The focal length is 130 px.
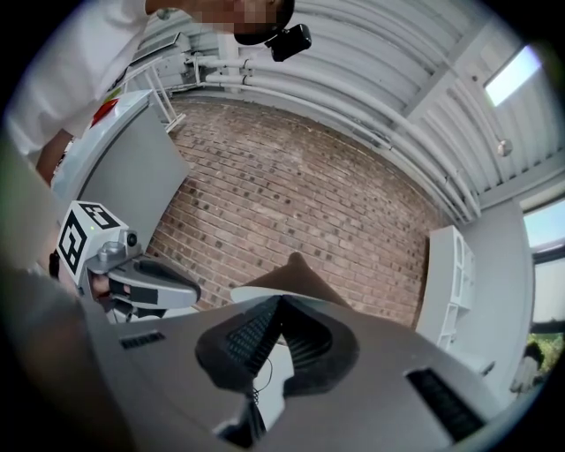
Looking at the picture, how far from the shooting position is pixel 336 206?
0.899 meters

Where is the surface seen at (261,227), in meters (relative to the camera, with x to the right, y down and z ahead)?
(-0.132, 0.006, 0.786)

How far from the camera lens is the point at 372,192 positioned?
99.7cm

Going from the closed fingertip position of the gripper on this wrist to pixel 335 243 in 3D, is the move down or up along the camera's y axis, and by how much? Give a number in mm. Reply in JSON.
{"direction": "down", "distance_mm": 56}

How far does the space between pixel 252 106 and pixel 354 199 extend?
1.356m

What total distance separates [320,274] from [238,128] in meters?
1.310

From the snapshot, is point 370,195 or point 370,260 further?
point 370,195

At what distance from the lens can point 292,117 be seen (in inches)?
43.29

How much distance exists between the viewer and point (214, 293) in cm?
65.7

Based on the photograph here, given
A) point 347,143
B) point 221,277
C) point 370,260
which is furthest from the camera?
point 347,143

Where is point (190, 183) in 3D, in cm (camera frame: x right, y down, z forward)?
(-65.0, -30.1, 79.2)

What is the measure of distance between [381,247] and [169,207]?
1.547m

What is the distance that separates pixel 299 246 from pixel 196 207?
0.696 meters

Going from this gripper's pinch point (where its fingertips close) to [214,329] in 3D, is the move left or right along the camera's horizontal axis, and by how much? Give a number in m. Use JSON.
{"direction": "left", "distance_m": 0.026}

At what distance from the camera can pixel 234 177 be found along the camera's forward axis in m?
0.842

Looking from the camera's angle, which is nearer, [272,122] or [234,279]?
[234,279]

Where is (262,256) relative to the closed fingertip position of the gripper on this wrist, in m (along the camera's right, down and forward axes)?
(-0.114, 0.119, 0.639)

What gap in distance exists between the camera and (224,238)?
2.426 ft

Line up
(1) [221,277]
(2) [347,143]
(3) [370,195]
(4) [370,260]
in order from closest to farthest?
(1) [221,277] < (4) [370,260] < (3) [370,195] < (2) [347,143]

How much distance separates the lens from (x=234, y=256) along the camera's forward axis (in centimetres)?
72.4

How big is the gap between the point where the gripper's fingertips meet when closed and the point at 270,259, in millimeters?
661

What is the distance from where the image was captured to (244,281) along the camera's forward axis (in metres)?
0.698

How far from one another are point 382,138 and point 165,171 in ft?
5.975

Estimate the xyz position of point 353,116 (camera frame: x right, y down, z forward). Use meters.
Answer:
(0.620, -0.983, 0.906)

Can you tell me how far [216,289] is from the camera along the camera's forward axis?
66.5cm

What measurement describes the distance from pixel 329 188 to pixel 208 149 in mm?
979

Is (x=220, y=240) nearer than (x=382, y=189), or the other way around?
(x=220, y=240)
